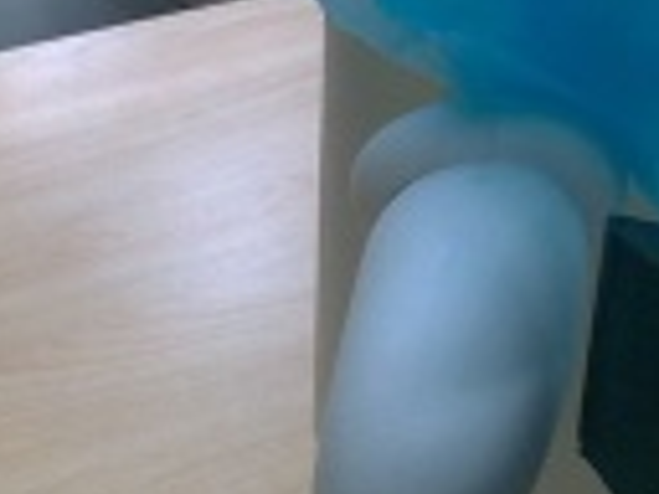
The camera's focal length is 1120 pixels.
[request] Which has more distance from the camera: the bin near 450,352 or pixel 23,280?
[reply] pixel 23,280
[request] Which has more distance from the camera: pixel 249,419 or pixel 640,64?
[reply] pixel 249,419
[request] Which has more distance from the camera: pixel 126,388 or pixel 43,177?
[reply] pixel 43,177
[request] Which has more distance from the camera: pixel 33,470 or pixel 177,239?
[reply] pixel 177,239
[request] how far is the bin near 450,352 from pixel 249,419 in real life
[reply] 27.9 cm
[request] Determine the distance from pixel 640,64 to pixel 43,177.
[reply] 40.6 cm
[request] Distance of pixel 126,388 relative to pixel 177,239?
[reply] 9.4 cm
